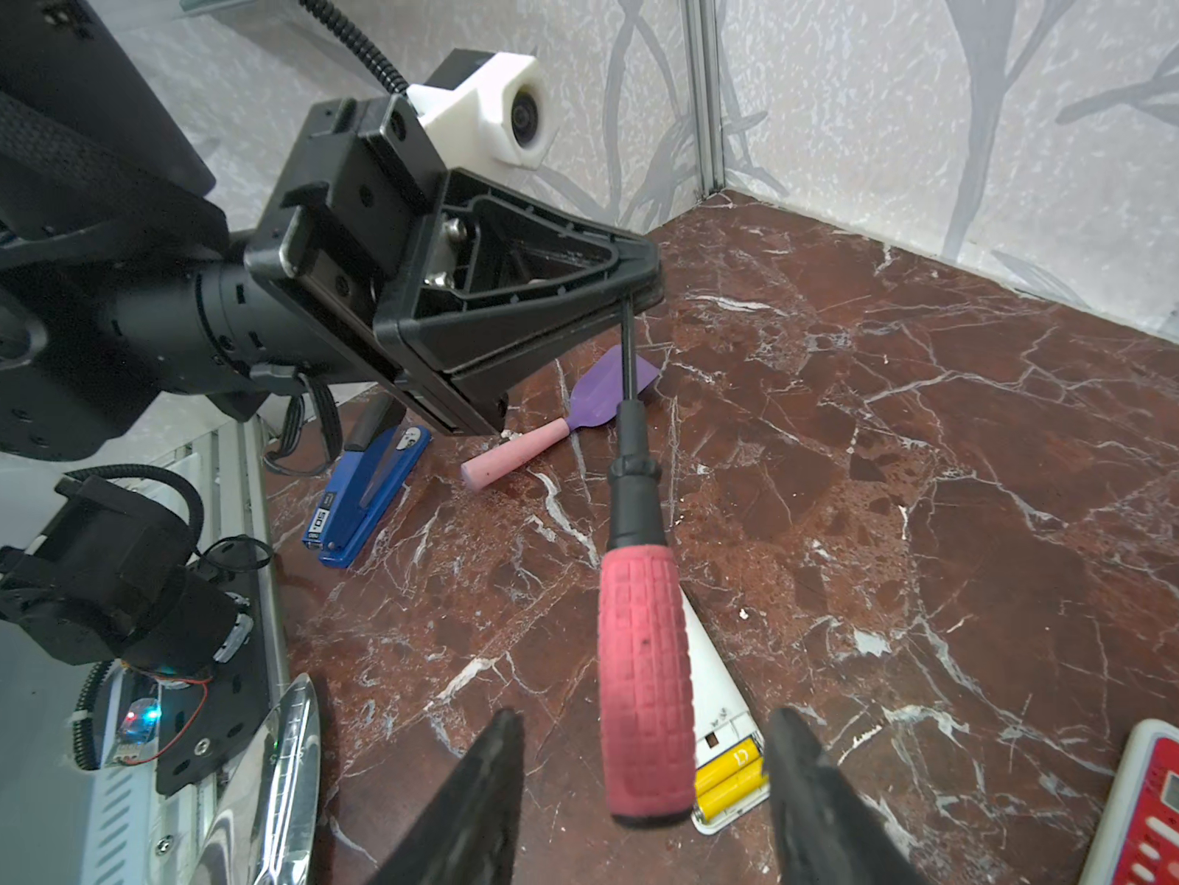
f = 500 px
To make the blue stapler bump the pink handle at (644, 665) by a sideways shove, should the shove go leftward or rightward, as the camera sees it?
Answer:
Rightward.
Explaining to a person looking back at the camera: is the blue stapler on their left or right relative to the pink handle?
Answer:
Right.
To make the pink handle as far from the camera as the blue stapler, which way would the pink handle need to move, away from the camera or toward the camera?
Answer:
Away from the camera.
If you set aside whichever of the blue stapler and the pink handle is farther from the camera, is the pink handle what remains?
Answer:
Yes.
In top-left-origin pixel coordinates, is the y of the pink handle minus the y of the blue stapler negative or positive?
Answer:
Positive.
